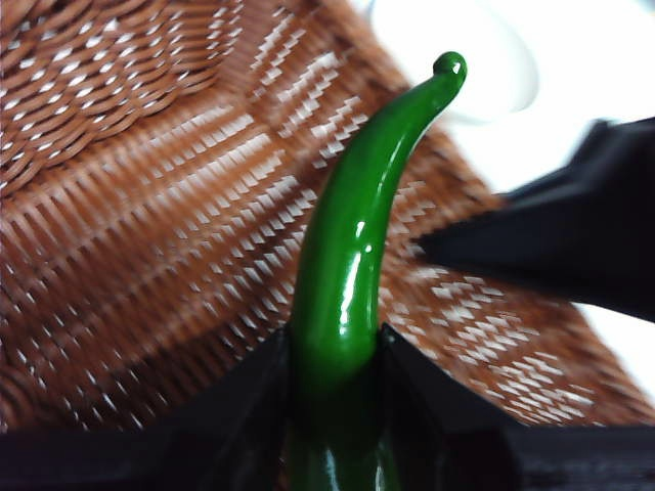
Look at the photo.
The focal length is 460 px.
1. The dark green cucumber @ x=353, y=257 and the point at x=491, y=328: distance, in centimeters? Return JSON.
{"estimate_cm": 14.9}
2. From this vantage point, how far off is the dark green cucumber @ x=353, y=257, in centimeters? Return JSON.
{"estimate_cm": 11.2}
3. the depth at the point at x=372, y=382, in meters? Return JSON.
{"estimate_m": 0.110}
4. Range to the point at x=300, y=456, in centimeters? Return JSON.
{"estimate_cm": 10.6}
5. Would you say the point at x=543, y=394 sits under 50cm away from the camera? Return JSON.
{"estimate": true}
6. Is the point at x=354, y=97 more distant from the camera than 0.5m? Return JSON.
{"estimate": false}
